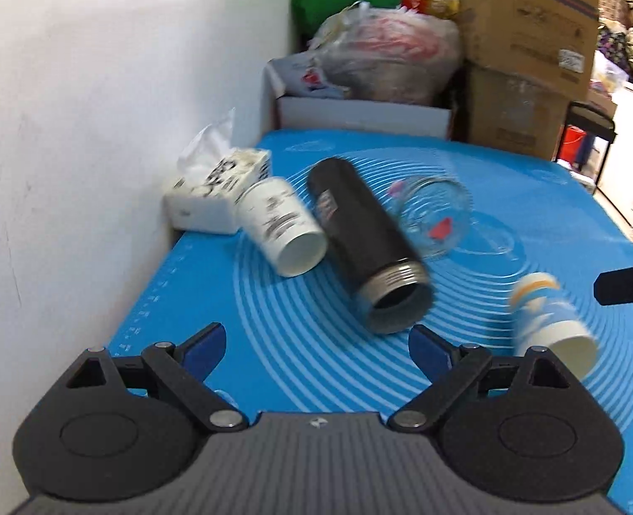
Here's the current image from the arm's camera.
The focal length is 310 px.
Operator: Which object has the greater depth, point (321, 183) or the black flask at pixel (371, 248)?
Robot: point (321, 183)
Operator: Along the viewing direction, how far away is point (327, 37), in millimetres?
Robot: 600 mm
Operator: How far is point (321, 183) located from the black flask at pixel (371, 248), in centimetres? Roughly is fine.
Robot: 11 cm
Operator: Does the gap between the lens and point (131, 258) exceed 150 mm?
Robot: yes
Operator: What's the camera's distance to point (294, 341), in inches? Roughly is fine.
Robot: 9 in
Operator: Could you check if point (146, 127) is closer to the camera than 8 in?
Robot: no
